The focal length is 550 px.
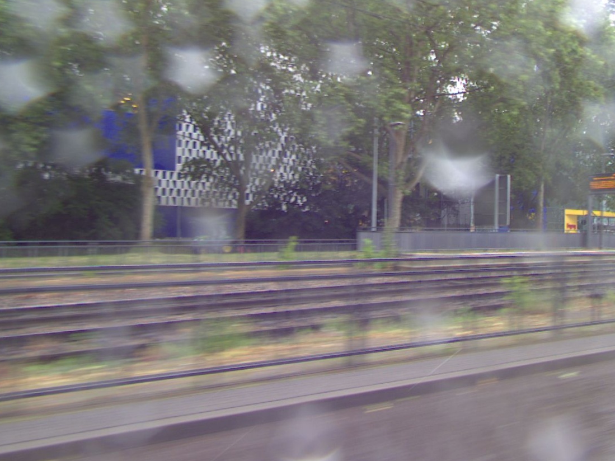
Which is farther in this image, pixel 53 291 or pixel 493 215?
pixel 493 215

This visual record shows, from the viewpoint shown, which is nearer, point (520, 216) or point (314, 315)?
point (314, 315)

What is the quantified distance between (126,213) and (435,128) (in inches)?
1032

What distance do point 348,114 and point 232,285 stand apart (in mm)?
14291

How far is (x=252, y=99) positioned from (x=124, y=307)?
4254cm

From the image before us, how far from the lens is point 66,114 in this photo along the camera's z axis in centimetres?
3140

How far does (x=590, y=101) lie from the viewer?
107 feet

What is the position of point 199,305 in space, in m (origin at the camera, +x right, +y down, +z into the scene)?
(-2.07, 1.38, 10.79)

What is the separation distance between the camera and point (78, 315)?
32.0 feet

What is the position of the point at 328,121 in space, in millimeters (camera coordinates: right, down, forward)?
(1050, -5297, 27698)

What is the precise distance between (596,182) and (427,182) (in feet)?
89.6

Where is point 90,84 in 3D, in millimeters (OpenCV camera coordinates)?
(-8320, -5417, 21549)

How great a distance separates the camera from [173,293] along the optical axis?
12096mm

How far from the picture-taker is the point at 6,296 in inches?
463

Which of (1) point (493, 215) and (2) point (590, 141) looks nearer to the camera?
(1) point (493, 215)

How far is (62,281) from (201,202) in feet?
140

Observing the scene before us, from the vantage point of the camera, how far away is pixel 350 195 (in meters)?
47.8

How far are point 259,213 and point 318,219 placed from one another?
540cm

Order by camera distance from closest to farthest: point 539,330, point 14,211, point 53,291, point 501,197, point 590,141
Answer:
point 539,330, point 53,291, point 14,211, point 501,197, point 590,141

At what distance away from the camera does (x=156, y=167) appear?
52560 mm

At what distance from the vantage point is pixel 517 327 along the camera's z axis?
6.16 m

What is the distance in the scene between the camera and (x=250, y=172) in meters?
46.4

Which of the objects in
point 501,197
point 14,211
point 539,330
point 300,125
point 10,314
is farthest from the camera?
point 501,197
